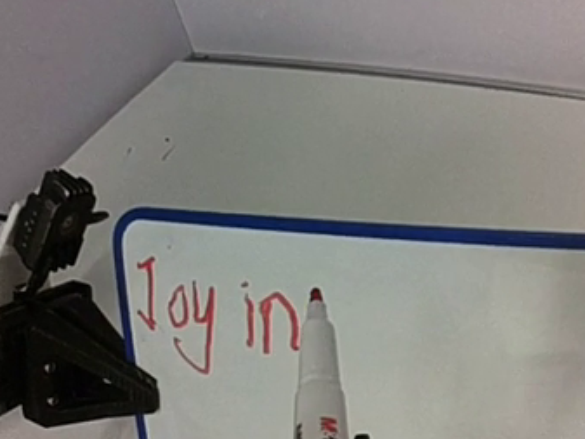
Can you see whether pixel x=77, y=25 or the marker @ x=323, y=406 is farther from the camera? Pixel x=77, y=25 is the farther one.
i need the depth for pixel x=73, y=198 The depth is 29.8 cm.
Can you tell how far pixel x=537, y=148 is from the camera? Its depth is about 52.9 cm.
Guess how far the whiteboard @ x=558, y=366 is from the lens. 21.0 cm, roughly.
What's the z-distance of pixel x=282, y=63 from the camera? Pixel x=282, y=63 sits about 80.4 cm away.
